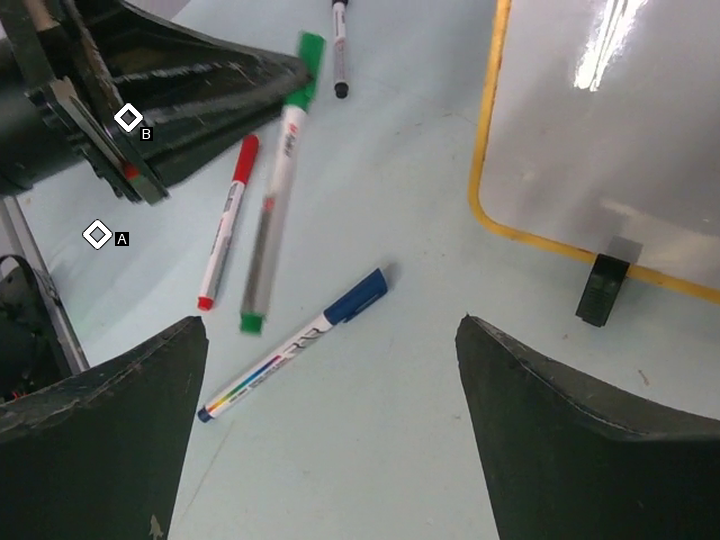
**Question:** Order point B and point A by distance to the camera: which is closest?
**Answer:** Point B.

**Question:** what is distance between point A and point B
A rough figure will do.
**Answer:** 11 inches.

